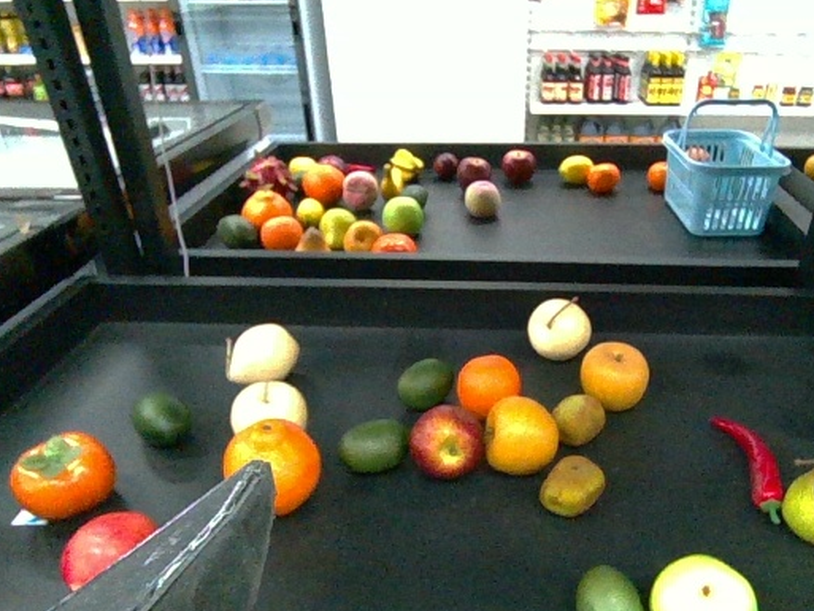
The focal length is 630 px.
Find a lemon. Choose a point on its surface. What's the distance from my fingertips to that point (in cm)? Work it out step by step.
Where the fingertips would meet: pixel (538, 486), depth ~ 10.0 cm
Lemon: pixel (802, 505), depth ~ 60.8 cm
Ahead = object depth - fingertip depth = 60.8 - 10.0 = 50.8 cm
Right of the fingertips ~ 29.6 cm
Down from the fingertips ~ 13.4 cm
Total distance = sqrt(ahead**2 + right**2 + down**2) = sqrt(50.8**2 + 29.6**2 + 13.4**2) = 60.3 cm
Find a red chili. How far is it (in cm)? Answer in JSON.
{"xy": [754, 459], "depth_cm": 69.4}
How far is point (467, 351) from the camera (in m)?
0.918
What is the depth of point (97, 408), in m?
0.796
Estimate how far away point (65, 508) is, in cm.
61.3
